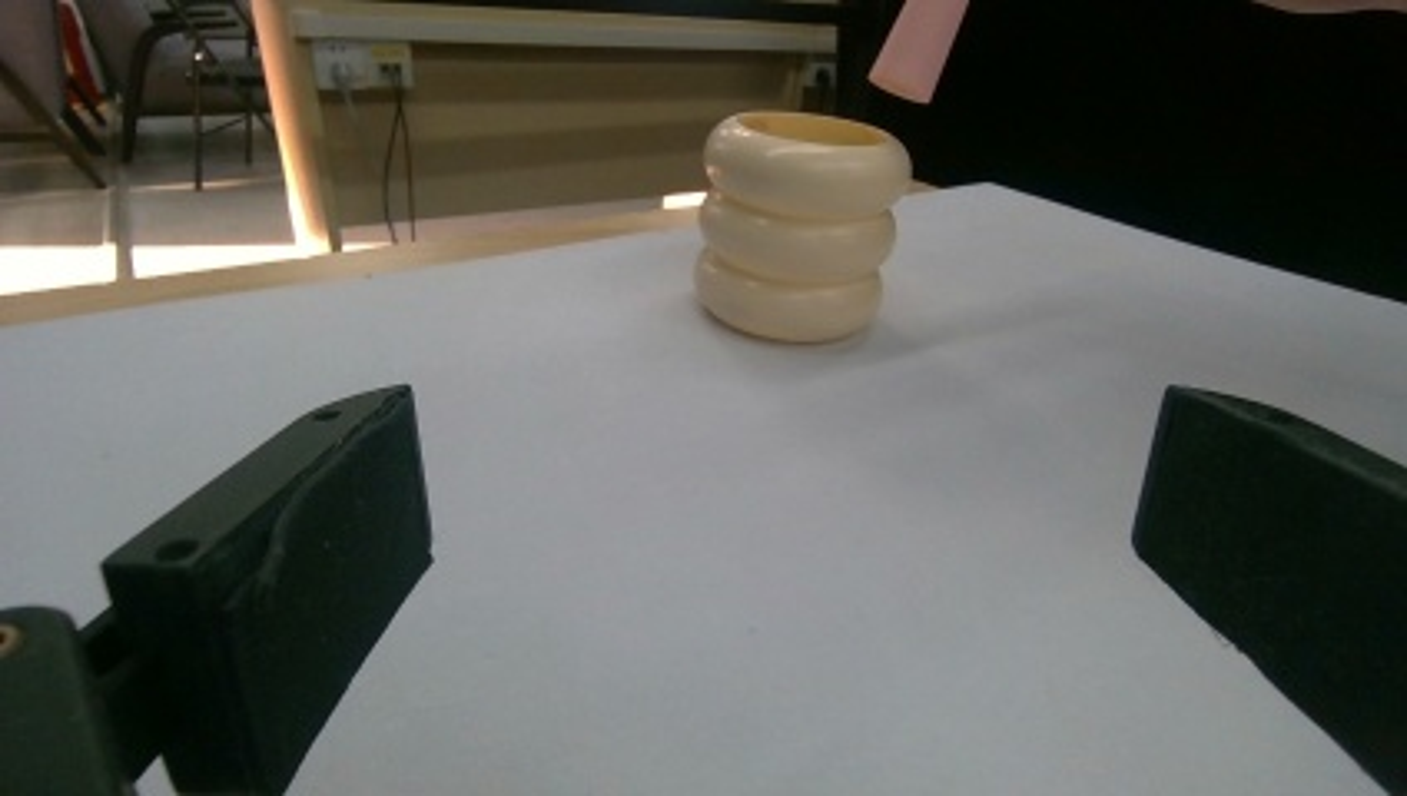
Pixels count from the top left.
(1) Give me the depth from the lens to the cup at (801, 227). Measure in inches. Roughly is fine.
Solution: Somewhere near 13 in.
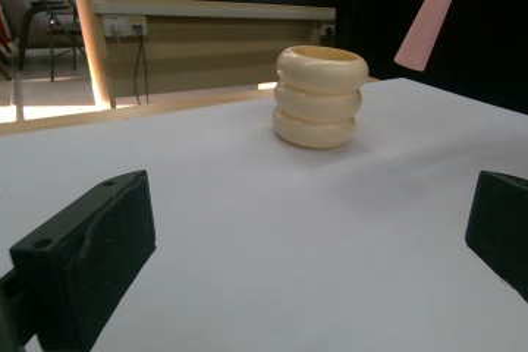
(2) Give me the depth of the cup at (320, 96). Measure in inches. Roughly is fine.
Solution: Somewhere near 13 in.
